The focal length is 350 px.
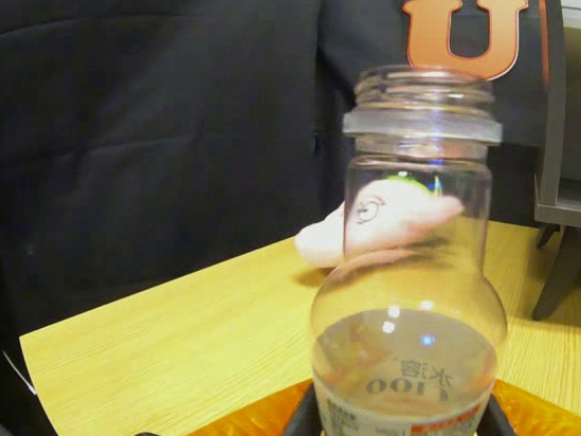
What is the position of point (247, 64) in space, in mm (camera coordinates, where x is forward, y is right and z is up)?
(750, -134, 415)

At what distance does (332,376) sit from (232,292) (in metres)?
0.30

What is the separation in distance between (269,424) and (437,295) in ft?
0.27

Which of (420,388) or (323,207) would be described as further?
(323,207)

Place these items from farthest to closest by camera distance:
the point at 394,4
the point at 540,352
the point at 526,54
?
the point at 394,4, the point at 526,54, the point at 540,352

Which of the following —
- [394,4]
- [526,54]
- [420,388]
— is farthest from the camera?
[394,4]

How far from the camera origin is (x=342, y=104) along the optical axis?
0.86 m

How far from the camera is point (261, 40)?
29.54 inches

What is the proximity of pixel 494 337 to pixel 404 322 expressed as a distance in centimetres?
3.0

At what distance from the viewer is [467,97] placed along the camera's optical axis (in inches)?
3.14

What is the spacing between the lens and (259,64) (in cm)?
76.5

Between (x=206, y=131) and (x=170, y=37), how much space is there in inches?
11.13

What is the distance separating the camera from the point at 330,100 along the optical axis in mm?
874

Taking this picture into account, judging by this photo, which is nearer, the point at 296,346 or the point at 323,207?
the point at 296,346

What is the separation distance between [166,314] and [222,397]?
151 mm

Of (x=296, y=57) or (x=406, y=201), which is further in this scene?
(x=296, y=57)

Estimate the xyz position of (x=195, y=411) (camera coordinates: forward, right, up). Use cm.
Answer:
(19.9, -8.1, -14.7)

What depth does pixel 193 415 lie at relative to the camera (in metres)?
0.20

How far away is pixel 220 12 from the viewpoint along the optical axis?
68.4 centimetres

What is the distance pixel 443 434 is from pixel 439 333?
1.62 inches

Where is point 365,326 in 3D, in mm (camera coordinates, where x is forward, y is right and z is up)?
(86, 19, -33)

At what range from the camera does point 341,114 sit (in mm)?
868

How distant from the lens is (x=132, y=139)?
0.68 metres
